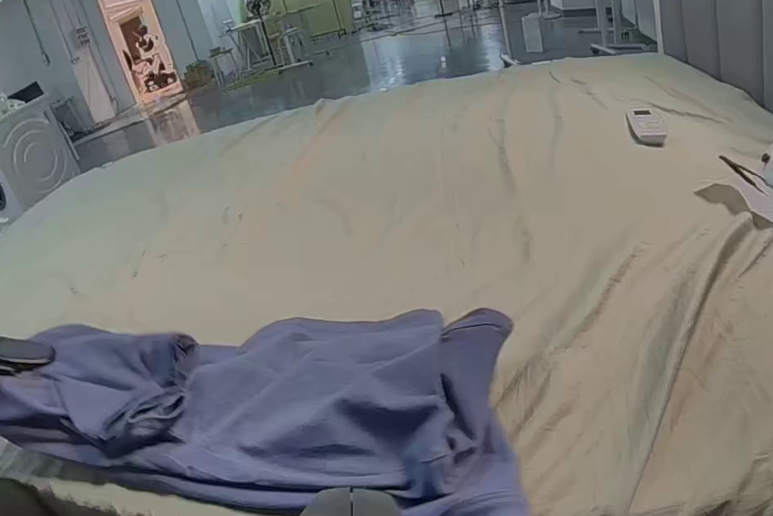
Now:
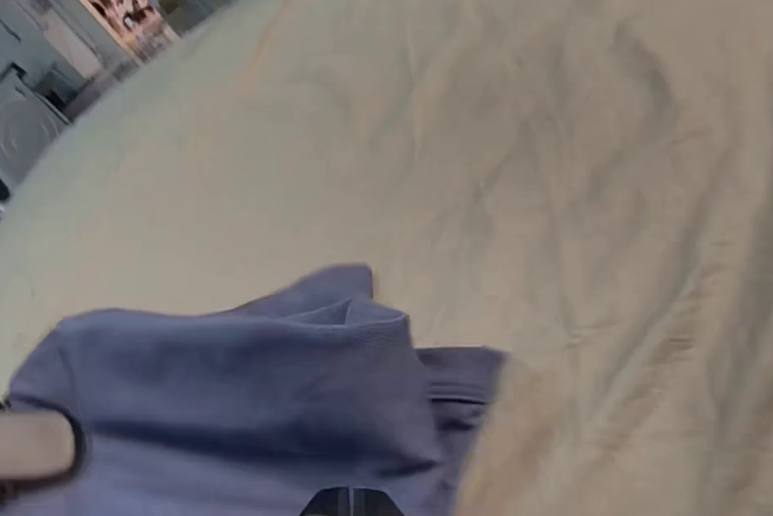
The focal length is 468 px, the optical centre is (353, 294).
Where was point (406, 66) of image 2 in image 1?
[392, 214]
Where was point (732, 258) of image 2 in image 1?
[530, 334]
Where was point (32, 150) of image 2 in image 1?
[41, 173]
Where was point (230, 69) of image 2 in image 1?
[266, 176]
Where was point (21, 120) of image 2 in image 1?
[38, 143]
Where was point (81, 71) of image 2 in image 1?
[94, 114]
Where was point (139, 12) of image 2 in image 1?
[162, 77]
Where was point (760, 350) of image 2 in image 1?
[531, 371]
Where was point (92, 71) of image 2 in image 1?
[104, 118]
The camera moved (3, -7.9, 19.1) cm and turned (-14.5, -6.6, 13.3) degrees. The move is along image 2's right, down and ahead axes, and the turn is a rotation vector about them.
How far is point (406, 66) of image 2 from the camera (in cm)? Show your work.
Same point in image 1: (392, 214)
Lens distortion: too large to triangulate
Depth ≈ 33.0 cm
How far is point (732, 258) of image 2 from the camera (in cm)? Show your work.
Same point in image 1: (530, 334)
Lens distortion: too large to triangulate
Depth ≈ 14.0 cm
